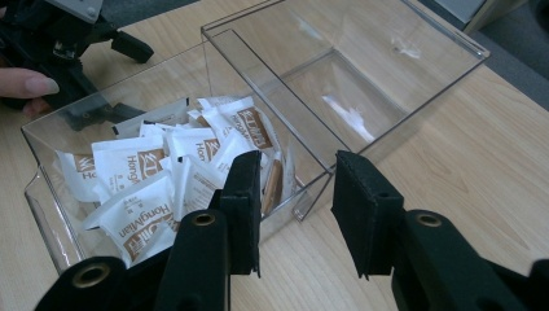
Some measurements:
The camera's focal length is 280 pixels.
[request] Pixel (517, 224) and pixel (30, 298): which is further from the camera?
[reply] Pixel (517, 224)
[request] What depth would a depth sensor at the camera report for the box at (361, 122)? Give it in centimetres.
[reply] ~32.8 cm
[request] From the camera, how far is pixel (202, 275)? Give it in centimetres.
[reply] ~5.2 cm
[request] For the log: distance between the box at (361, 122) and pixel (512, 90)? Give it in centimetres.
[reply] ~22.5 cm
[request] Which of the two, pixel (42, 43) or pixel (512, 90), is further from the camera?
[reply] Pixel (512, 90)
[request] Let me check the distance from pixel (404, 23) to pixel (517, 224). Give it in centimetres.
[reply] ~23.4 cm
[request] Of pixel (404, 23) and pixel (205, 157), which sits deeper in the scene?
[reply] Pixel (404, 23)
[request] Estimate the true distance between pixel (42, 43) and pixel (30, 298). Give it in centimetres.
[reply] ~20.4 cm
